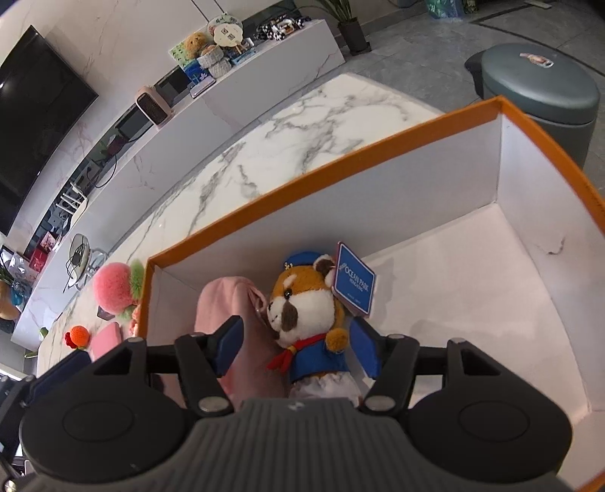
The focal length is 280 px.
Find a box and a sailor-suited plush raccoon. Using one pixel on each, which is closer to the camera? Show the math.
Box: at (477, 226), depth ≈ 20.4 cm
Sailor-suited plush raccoon: at (305, 315), depth ≈ 17.6 cm
Comparison: 17.6 < 20.4
Answer: sailor-suited plush raccoon
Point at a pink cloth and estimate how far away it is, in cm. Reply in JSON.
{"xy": [227, 296], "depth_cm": 18.8}
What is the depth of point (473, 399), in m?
0.05
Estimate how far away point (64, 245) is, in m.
1.27
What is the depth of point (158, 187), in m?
1.36
